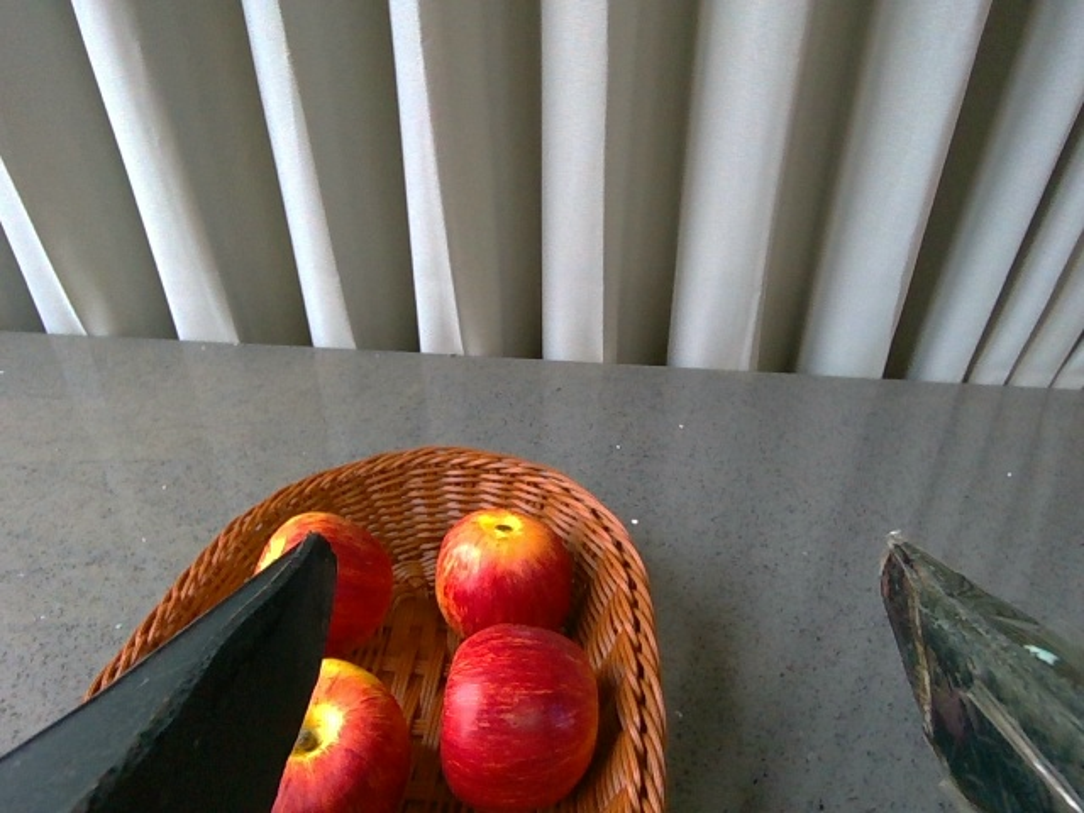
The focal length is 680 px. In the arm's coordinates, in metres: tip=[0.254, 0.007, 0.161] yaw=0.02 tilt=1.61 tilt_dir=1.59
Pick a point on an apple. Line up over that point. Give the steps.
Apple: pixel (520, 690)
Going straight down, the gripper lands: below the picture
Offset right in the picture ≈ -0.014 m
Offset up in the picture ≈ 0.099 m
Picture right, in the arm's axes = (cos(yaw), sin(yaw)) = (cos(0.02), sin(0.02)) = (1.000, 0.020)
Picture up, in the arm's axes = (-sin(yaw), cos(yaw)) = (-0.020, 1.000)
Move = offset right · picture right + offset up · picture up = -0.014 · (1.000, 0.020) + 0.099 · (-0.020, 1.000) = (-0.016, 0.099) m
New position = tip + move = (0.254, 0.007) + (-0.016, 0.099) = (0.238, 0.106) m
Length of the move = √((-0.016)² + 0.099²) = 0.100 m
Lined up before moving (within 0.02 m)? 0.100 ≥ 0.02, so no
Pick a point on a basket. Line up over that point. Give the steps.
Basket: pixel (409, 495)
Going straight down, the gripper lands: below the picture
Offset right in the picture ≈ -0.089 m
Offset up in the picture ≈ 0.278 m
Picture right, in the arm's axes = (cos(yaw), sin(yaw)) = (cos(0.02), sin(0.02)) = (1.000, 0.020)
Picture up, in the arm's axes = (-sin(yaw), cos(yaw)) = (-0.020, 1.000)
Move = offset right · picture right + offset up · picture up = -0.089 · (1.000, 0.020) + 0.278 · (-0.020, 1.000) = (-0.095, 0.276) m
New position = tip + move = (0.254, 0.007) + (-0.095, 0.276) = (0.159, 0.283) m
Length of the move = √((-0.095)² + 0.276²) = 0.292 m
Lined up before moving (within 0.02 m)? 0.292 ≥ 0.02, so no
